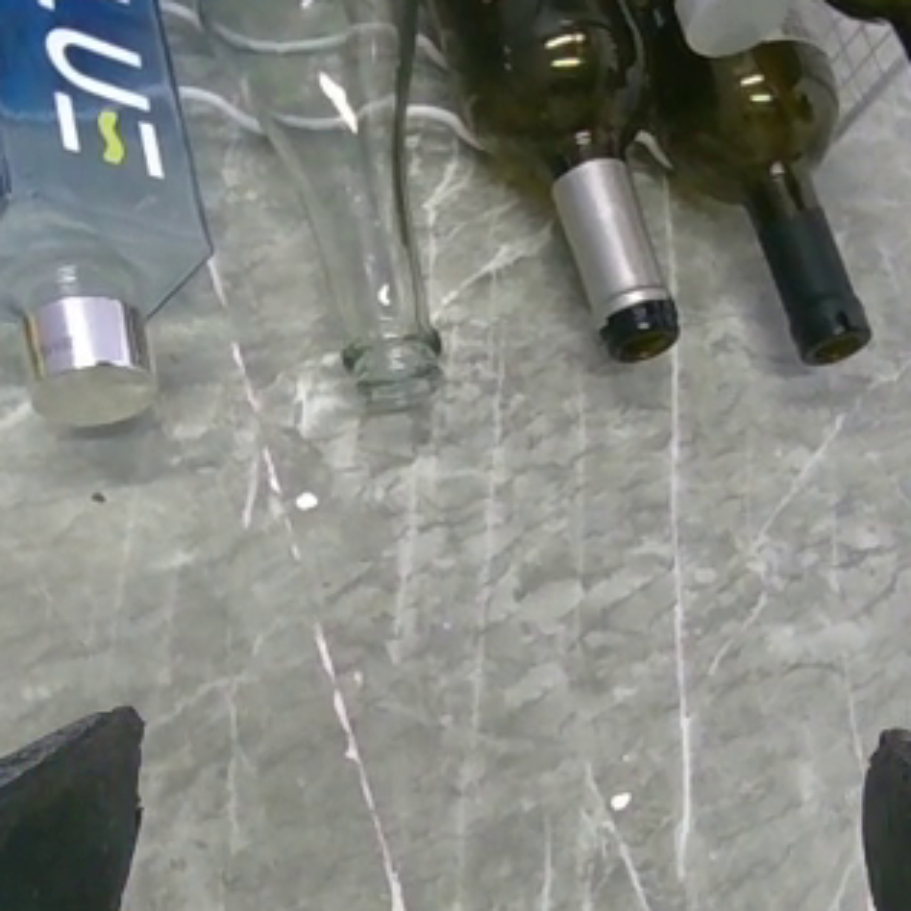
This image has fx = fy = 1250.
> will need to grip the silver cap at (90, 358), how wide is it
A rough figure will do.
3 cm
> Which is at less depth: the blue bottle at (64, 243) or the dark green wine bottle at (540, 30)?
The blue bottle
